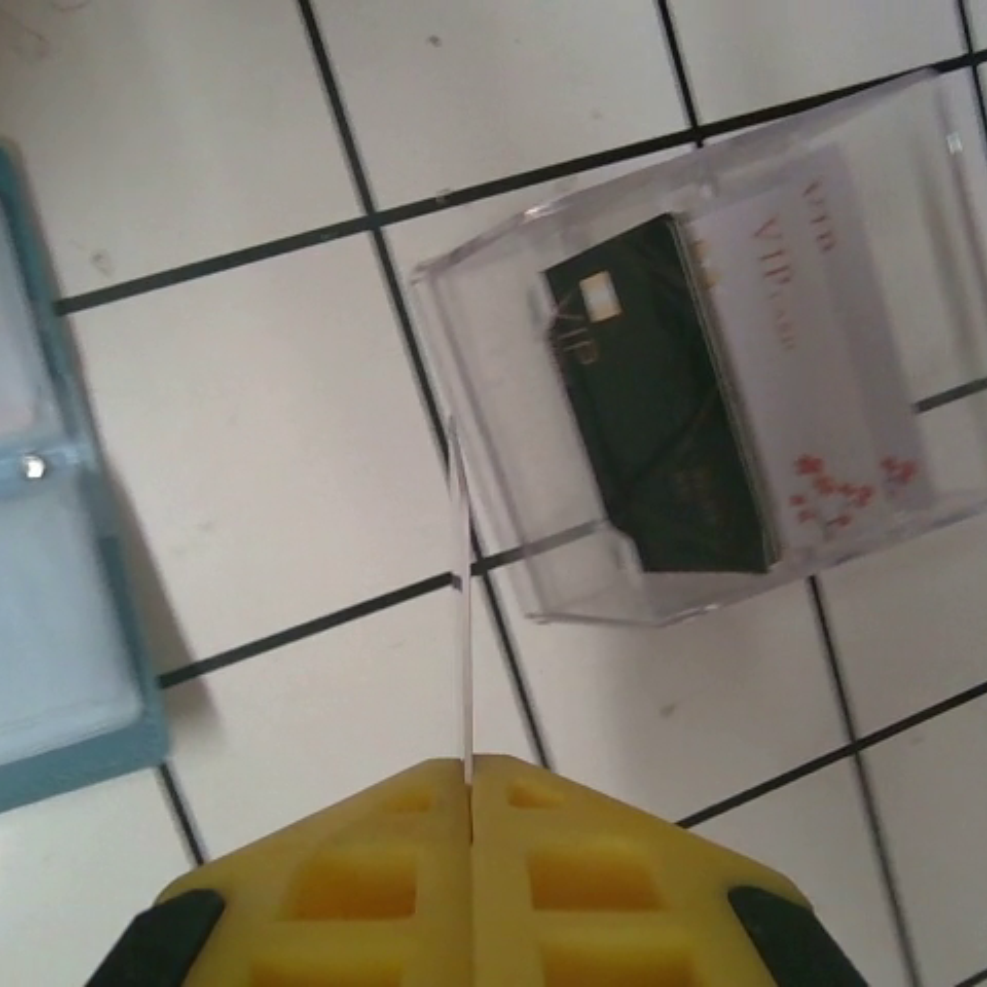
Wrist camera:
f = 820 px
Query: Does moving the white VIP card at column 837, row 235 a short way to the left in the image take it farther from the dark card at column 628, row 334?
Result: no
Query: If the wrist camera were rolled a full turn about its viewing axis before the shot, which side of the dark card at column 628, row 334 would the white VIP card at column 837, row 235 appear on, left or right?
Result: right
